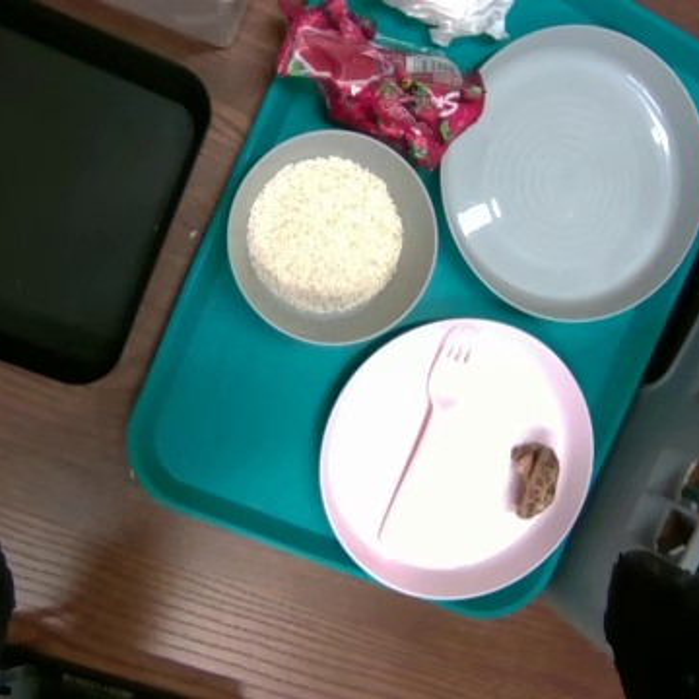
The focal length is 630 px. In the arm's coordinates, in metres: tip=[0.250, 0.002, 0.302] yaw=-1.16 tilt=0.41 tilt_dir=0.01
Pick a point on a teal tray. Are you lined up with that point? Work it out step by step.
Teal tray: at (241, 385)
Spot straight below the gripper: (225, 364)
Error right in the image ≈ 0.010 m
Error up in the image ≈ -0.013 m
Image right, in the arm's axes = (cos(yaw), sin(yaw)) = (cos(-1.16), sin(-1.16)) = (0.399, -0.917)
Image up, in the arm's axes = (-sin(yaw), cos(yaw)) = (0.917, 0.399)
Move = error right × image right + error up × image up = 0.010 × (0.399, -0.917) + (-0.013) × (0.917, 0.399) = (-0.008, -0.014) m
Target = tip + move = (0.250, 0.002) + (-0.008, -0.014) = (0.242, -0.012) m
Distance to move = √((-0.008)² + (-0.014)²) = 0.016 m
Lined up (within 0.02 m)? 0.016 < 0.02, so yes
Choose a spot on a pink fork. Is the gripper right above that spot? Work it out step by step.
Pink fork: at (445, 381)
Spot straight below the gripper: (225, 364)
Error right in the image ≈ 0.143 m
Error up in the image ≈ -0.011 m
Image right, in the arm's axes = (cos(yaw), sin(yaw)) = (cos(-1.16), sin(-1.16)) = (0.399, -0.917)
Image up, in the arm's axes = (-sin(yaw), cos(yaw)) = (0.917, 0.399)
Move = error right × image right + error up × image up = 0.143 × (0.399, -0.917) + (-0.011) × (0.917, 0.399) = (0.047, -0.136) m
Target = tip + move = (0.250, 0.002) + (0.047, -0.136) = (0.297, -0.134) m
Distance to move = √(0.047² + (-0.136)²) = 0.144 m
Lined up (within 0.02 m)? 0.144 ≥ 0.02, so no
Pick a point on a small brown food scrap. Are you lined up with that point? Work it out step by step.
Small brown food scrap: at (534, 463)
Spot straight below the gripper: (225, 364)
Error right in the image ≈ 0.205 m
Error up in the image ≈ -0.067 m
Image right, in the arm's axes = (cos(yaw), sin(yaw)) = (cos(-1.16), sin(-1.16)) = (0.399, -0.917)
Image up, in the arm's axes = (-sin(yaw), cos(yaw)) = (0.917, 0.399)
Move = error right × image right + error up × image up = 0.205 × (0.399, -0.917) + (-0.067) × (0.917, 0.399) = (0.020, -0.215) m
Target = tip + move = (0.250, 0.002) + (0.020, -0.215) = (0.270, -0.213) m
Distance to move = √(0.020² + (-0.215)²) = 0.216 m
Lined up (within 0.02 m)? 0.216 ≥ 0.02, so no
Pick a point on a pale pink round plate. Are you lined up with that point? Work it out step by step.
Pale pink round plate: at (457, 546)
Spot straight below the gripper: (225, 364)
Error right in the image ≈ 0.156 m
Error up in the image ≈ -0.125 m
Image right, in the arm's axes = (cos(yaw), sin(yaw)) = (cos(-1.16), sin(-1.16)) = (0.399, -0.917)
Image up, in the arm's axes = (-sin(yaw), cos(yaw)) = (0.917, 0.399)
Move = error right × image right + error up × image up = 0.156 × (0.399, -0.917) + (-0.125) × (0.917, 0.399) = (-0.052, -0.193) m
Target = tip + move = (0.250, 0.002) + (-0.052, -0.193) = (0.198, -0.191) m
Distance to move = √((-0.052)² + (-0.193)²) = 0.200 m
Lined up (within 0.02 m)? 0.200 ≥ 0.02, so no
